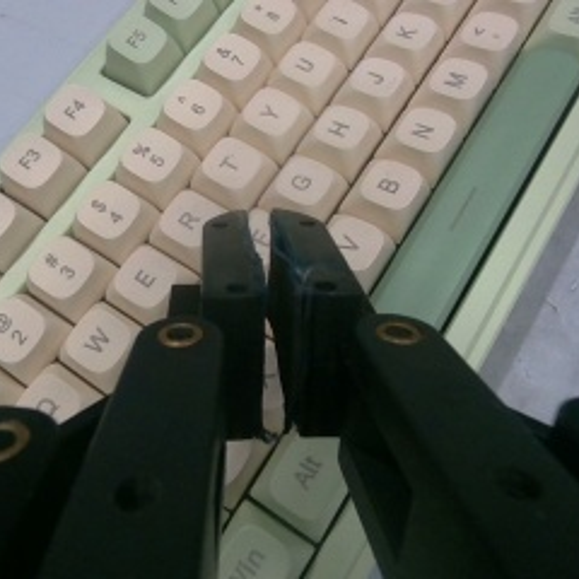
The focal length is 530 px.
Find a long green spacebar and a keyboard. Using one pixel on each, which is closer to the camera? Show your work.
Long green spacebar: pixel (425, 281), depth: about 12.1 cm
Keyboard: pixel (399, 117), depth: about 14.2 cm
Comparison: 12.1 < 14.2
Closer: long green spacebar
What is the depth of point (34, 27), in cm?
21.8
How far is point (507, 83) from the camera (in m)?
0.139
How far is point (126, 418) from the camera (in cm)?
6.2
